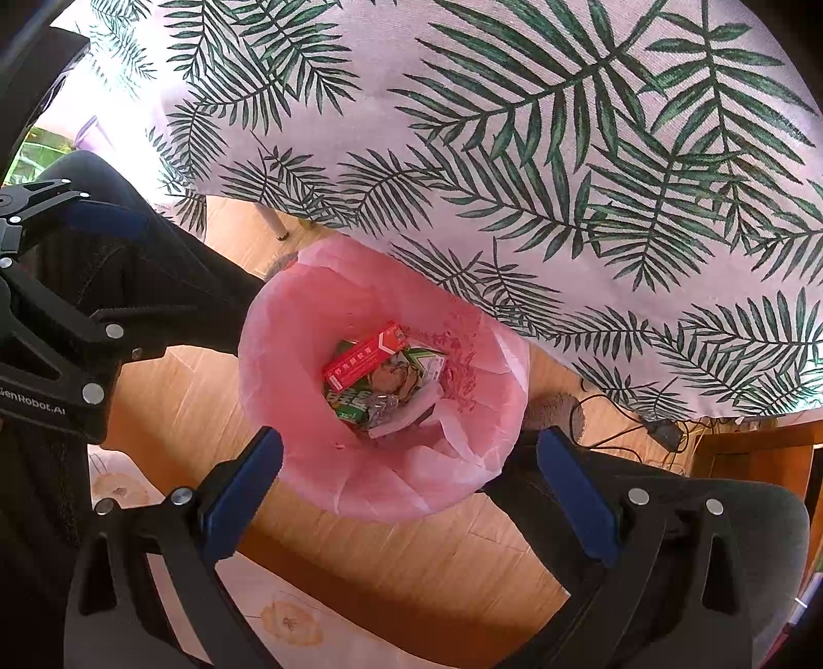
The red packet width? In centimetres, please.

I'd put it at 5.2 cm.

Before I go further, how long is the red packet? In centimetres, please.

It measures roughly 14.8 cm.

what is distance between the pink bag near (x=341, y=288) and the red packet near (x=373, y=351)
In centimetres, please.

Around 12.8 cm, point to point.

